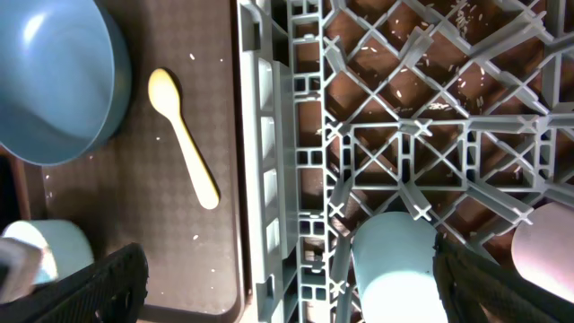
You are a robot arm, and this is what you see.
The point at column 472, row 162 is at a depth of 236 millimeters.
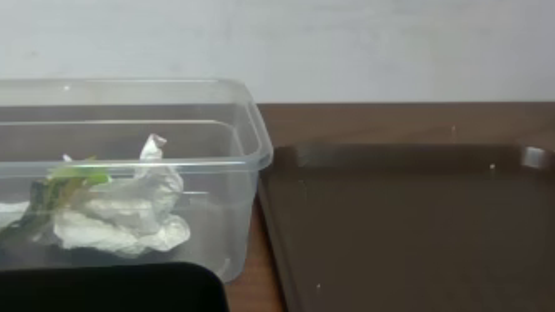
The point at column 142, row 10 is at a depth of 556 millimeters.
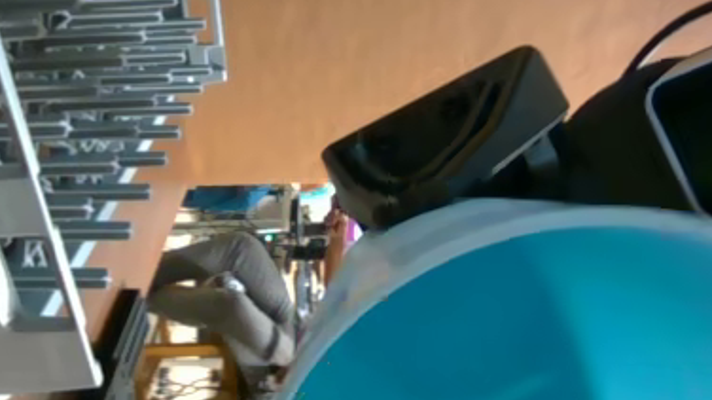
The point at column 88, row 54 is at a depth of 453 millimeters.
